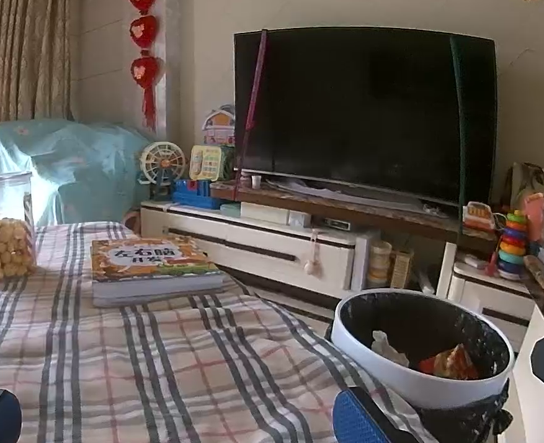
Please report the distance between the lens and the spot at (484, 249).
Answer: 1.28m.
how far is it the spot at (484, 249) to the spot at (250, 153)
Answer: 1.12m.
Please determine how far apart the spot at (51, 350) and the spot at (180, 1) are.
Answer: 2.34m.
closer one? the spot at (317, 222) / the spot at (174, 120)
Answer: The spot at (317, 222).
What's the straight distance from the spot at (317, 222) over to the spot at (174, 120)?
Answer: 1.11m.
